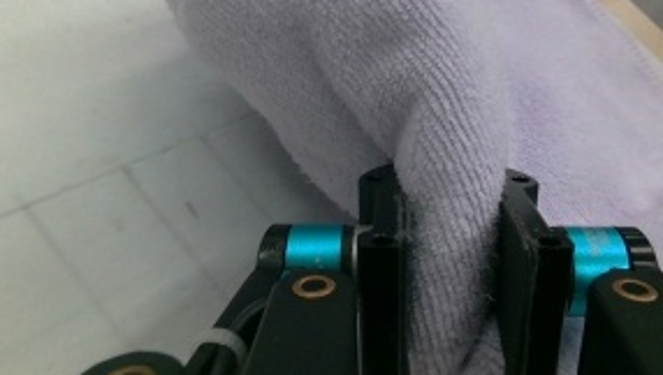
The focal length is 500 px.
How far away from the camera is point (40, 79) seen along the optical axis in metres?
0.123

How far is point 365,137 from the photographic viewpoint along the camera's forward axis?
3.69 inches

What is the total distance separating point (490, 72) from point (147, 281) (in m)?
0.078

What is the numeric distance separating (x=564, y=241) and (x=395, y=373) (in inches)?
1.27

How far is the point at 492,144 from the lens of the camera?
8.1cm

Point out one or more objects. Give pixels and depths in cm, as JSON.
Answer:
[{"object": "towel", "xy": [460, 47], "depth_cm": 8.1}]

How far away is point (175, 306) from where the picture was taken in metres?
0.106

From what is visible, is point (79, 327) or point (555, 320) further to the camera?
point (79, 327)

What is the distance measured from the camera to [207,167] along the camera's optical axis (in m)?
0.125

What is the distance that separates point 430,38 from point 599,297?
0.047m

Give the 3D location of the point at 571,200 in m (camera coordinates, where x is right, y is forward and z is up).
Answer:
(0.058, 0.116, -0.003)

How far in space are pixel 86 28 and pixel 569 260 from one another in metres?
0.127

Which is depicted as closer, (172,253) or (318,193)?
(172,253)

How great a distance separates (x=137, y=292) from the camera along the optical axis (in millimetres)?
105

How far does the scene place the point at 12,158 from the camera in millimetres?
111

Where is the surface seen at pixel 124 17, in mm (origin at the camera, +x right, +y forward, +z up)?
(-55, 141, 46)

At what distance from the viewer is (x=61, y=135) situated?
117 millimetres

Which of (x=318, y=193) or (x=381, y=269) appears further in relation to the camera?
(x=318, y=193)
